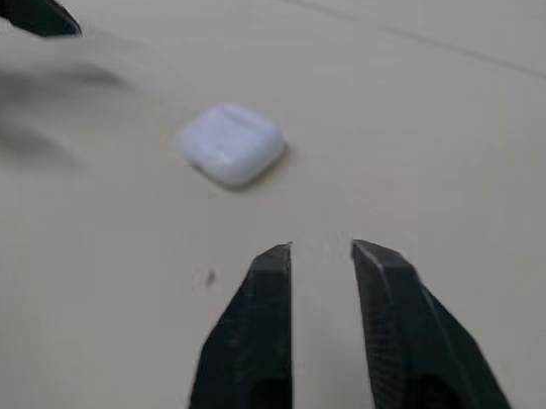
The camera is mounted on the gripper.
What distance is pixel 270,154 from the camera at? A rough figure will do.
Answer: approx. 21 cm
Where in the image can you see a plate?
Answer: I can't find the plate in this picture.
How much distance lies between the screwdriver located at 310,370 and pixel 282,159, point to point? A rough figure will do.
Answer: I can't find the screwdriver in this picture.
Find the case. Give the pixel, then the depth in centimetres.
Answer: 230,143, 21 cm
